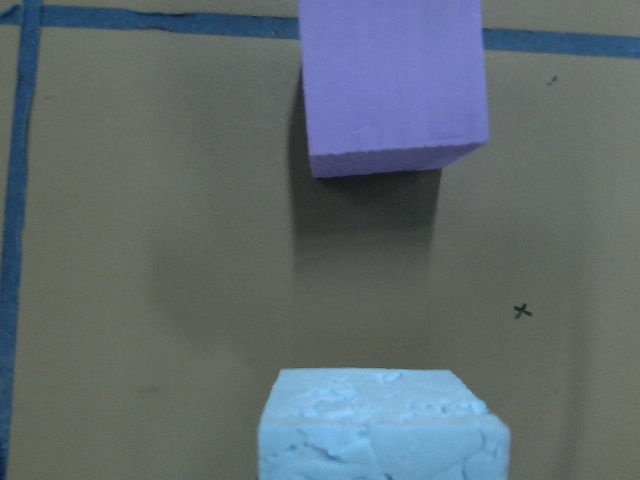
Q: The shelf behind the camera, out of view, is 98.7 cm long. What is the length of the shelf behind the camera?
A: 98.7 cm
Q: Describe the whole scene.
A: A purple block sits near the top of a brownish surface, and a light blue block-like object with a creased or cracked surface is at the bottom. Strips of dark blue tape run along the top and left, and there is a small dark x-shaped mark on the right.
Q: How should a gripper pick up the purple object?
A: Grip it by two opposite sides.
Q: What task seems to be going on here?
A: It looks like a robot or hand-held gripper is being used to move blocks around on a surface marked with tape.
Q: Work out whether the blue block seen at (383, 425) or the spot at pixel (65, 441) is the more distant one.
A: The spot at pixel (65, 441)
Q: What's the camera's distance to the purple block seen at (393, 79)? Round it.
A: 15 cm
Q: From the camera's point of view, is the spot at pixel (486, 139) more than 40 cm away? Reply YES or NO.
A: NO
